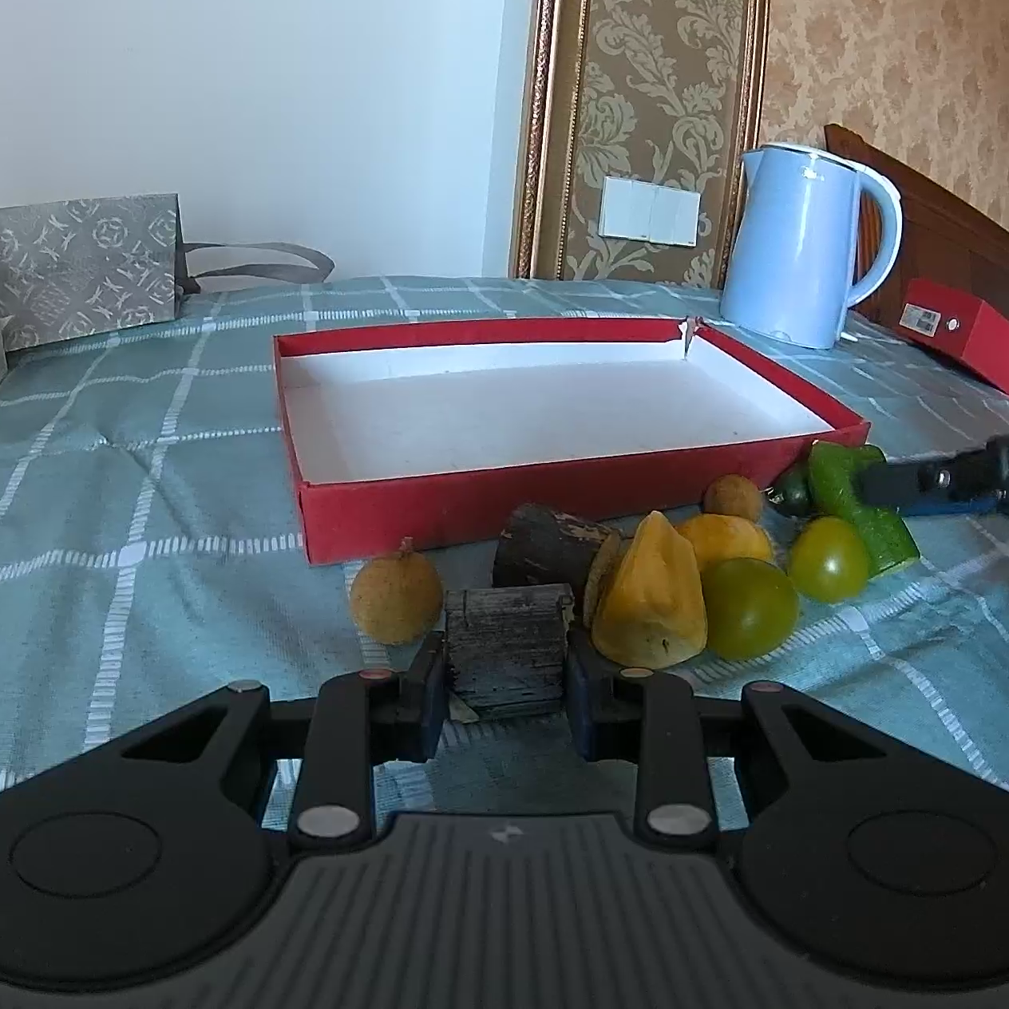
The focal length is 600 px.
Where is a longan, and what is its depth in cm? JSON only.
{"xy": [396, 599], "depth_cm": 17.9}
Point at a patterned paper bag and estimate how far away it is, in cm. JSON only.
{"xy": [65, 267], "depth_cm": 38.4}
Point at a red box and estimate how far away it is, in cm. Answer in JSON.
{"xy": [983, 339], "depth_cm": 61.2}
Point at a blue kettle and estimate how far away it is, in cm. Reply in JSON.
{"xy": [803, 243], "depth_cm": 56.7}
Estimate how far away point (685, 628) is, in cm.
16.7
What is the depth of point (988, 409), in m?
0.534
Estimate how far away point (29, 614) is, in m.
0.168
